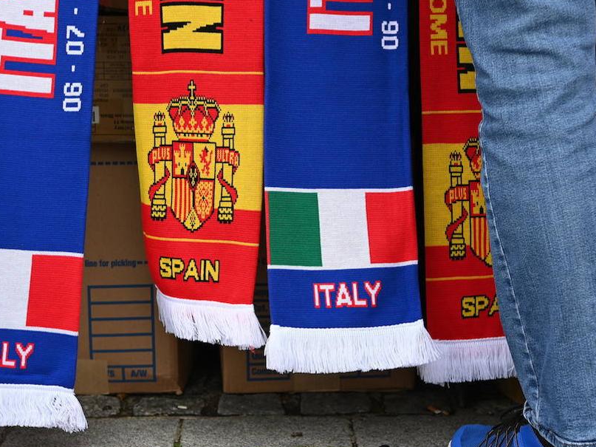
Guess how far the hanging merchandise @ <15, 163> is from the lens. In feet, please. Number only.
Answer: 6.9
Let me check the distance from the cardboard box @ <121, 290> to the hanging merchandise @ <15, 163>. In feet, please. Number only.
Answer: 1.1
